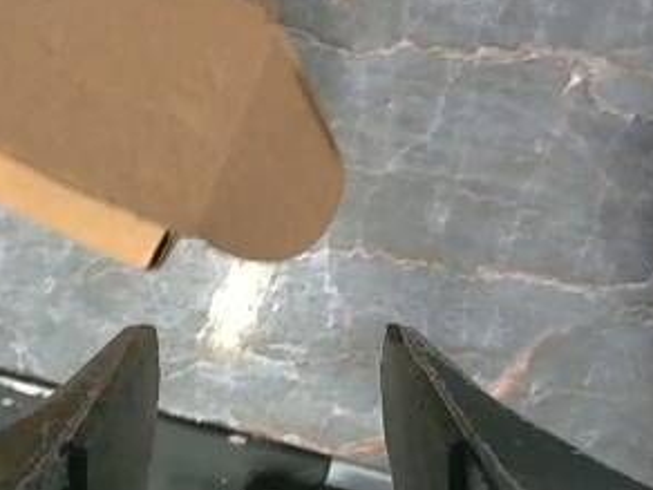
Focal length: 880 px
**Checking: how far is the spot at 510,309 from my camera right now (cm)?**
29.7 cm

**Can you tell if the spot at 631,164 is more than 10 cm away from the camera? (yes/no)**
Yes

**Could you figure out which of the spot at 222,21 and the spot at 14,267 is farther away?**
The spot at 14,267

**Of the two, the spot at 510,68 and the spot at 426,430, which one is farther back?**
The spot at 510,68

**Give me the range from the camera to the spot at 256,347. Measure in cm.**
29.5 cm

